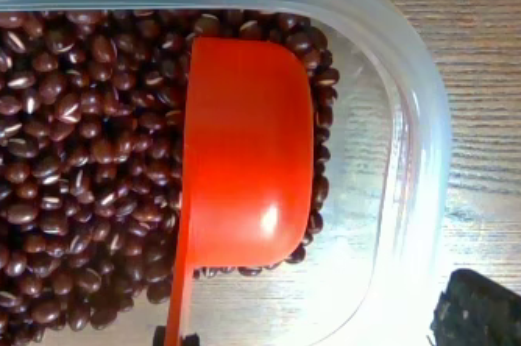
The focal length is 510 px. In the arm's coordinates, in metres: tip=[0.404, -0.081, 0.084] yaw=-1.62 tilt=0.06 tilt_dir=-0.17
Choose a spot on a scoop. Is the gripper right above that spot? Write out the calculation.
Scoop: at (247, 122)
Where the gripper would land: (202, 236)
Error right in the picture ≈ 0.009 m
Error up in the picture ≈ 0.024 m
Picture right, in the arm's axes = (cos(yaw), sin(yaw)) = (cos(-1.62), sin(-1.62)) = (-0.049, -0.999)
Picture up, in the arm's axes = (-sin(yaw), cos(yaw)) = (0.999, -0.049)
Move = error right × picture right + error up × picture up = 0.009 × (-0.049, -0.999) + 0.024 × (0.999, -0.049) = (0.024, -0.010) m
Target = tip + move = (0.404, -0.081) + (0.024, -0.010) = (0.428, -0.091) m
Length of the move = √(0.024² + (-0.010)²) = 0.026 m
Lined up (within 0.02 m)? 0.026 ≥ 0.02, so no
